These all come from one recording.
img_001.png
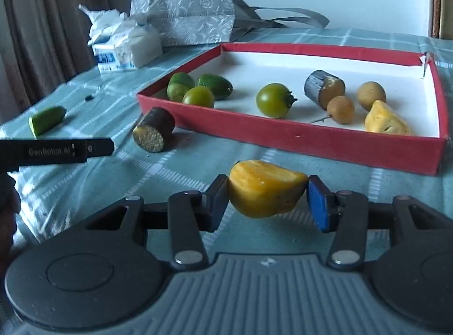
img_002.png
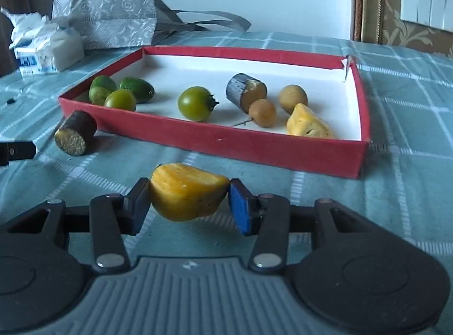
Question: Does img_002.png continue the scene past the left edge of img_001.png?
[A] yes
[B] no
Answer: [B]

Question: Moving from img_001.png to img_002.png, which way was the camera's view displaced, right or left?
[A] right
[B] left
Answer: [A]

